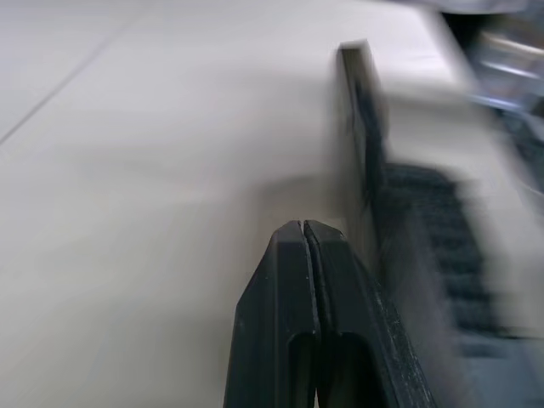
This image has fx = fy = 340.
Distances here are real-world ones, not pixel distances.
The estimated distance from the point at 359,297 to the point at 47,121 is 262mm.
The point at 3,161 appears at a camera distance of 207mm.
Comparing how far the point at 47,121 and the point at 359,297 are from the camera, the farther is the point at 47,121.
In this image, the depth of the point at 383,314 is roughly 60mm.
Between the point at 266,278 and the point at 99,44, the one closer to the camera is the point at 266,278.
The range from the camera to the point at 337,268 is 67mm.
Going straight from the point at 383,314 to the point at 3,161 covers 244mm.
